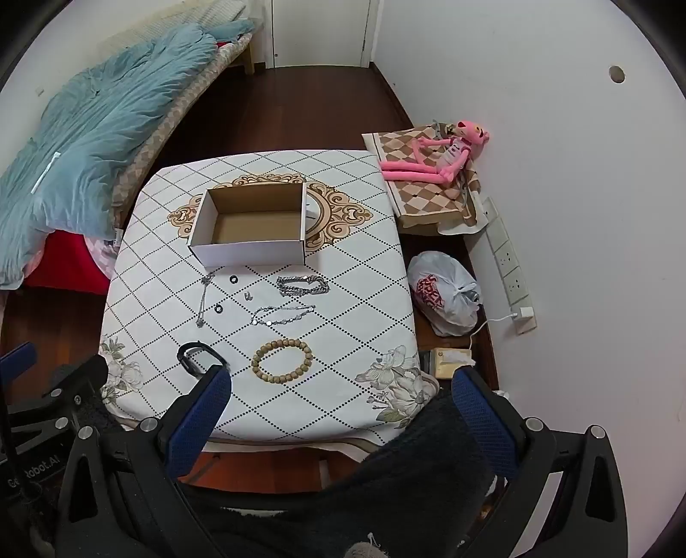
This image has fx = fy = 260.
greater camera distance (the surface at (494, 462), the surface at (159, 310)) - the surface at (159, 310)
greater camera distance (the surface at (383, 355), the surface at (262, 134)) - the surface at (262, 134)
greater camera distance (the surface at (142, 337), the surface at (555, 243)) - the surface at (555, 243)
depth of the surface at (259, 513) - 28.6cm
